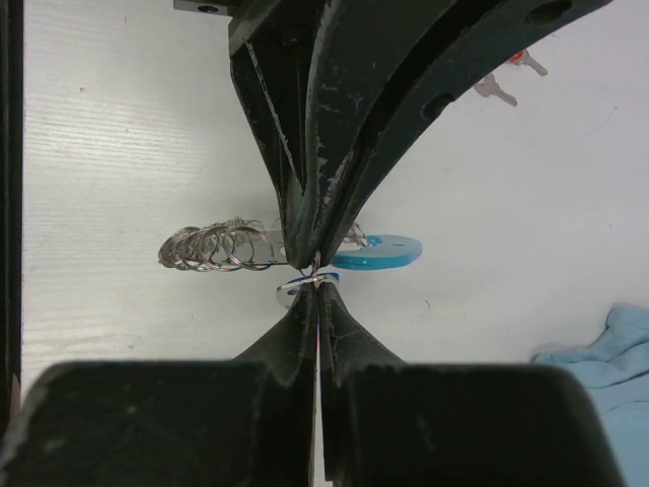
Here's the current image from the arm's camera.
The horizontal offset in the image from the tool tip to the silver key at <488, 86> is 6.2 in to the right.
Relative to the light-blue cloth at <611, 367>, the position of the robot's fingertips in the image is higher.
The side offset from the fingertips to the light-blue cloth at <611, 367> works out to 10.7 in to the right.
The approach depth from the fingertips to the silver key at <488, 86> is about 10.6 in.
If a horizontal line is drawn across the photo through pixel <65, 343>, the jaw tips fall above it.
